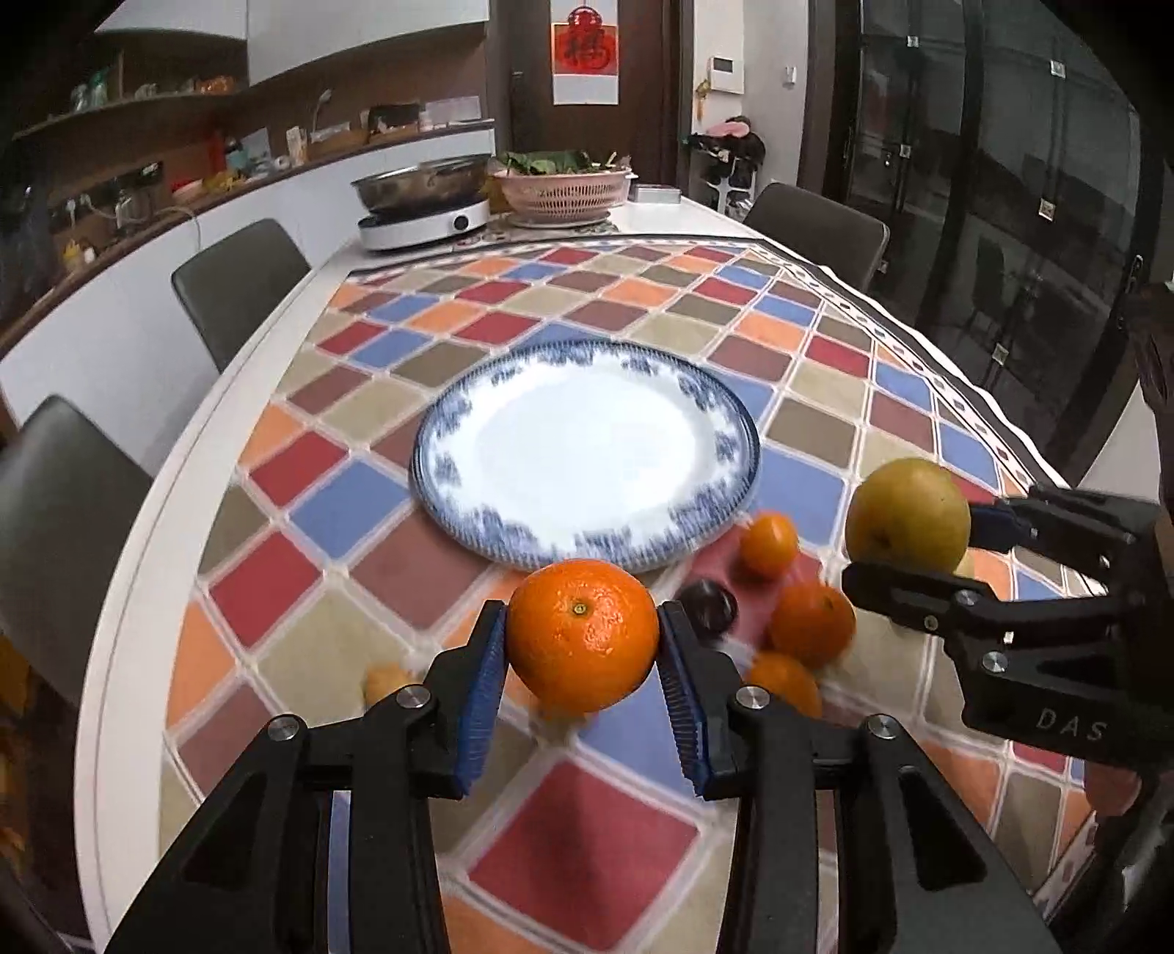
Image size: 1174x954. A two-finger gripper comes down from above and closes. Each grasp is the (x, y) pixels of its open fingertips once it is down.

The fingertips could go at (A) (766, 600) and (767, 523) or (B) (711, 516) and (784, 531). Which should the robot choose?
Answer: A

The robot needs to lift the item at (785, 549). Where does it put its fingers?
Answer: [[721, 536], [804, 580]]

